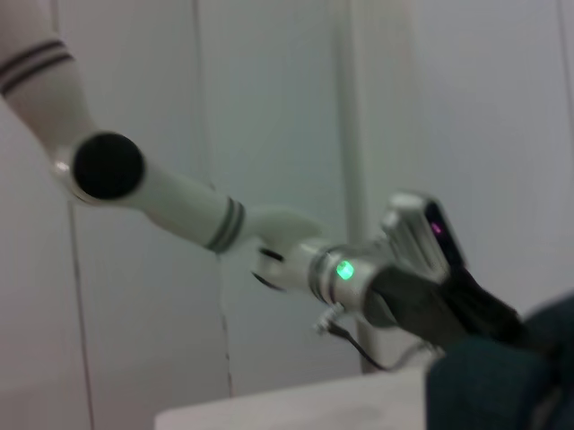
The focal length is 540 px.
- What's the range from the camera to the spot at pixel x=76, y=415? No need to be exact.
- 5 ft
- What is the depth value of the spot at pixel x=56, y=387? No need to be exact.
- 5 ft
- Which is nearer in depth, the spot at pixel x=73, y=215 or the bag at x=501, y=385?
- The bag at x=501, y=385
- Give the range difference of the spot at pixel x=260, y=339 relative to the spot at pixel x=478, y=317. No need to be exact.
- 4 ft
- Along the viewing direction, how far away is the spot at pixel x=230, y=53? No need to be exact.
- 5 ft
